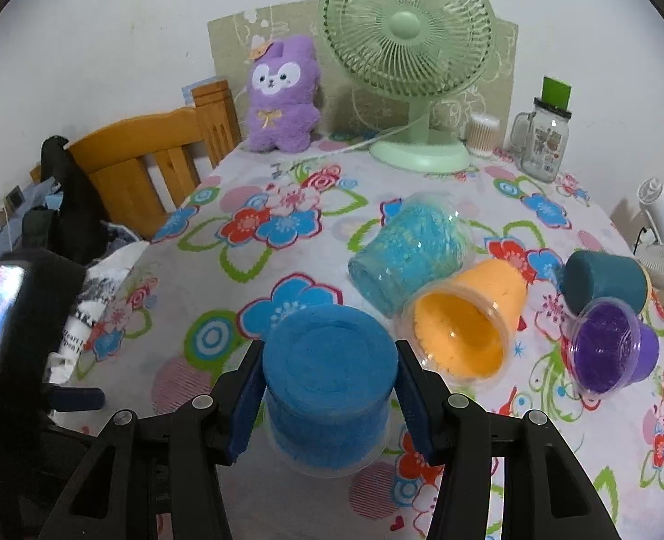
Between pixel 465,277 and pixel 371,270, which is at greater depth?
Pixel 371,270 is deeper.
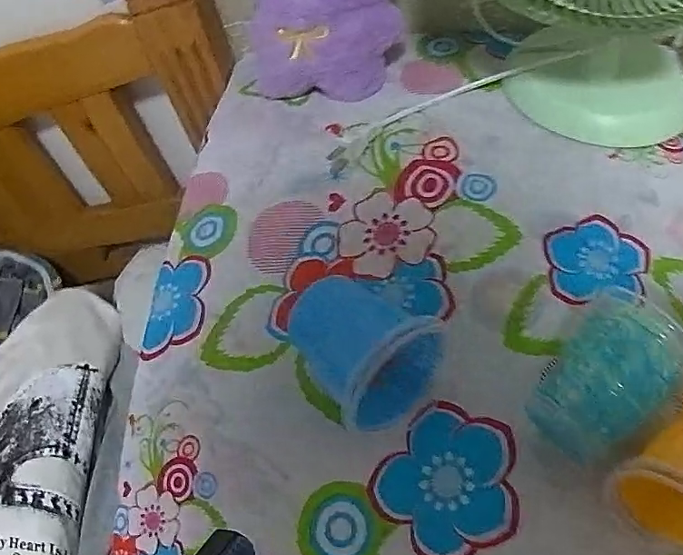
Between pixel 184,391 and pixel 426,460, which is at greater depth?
Pixel 184,391 is deeper.
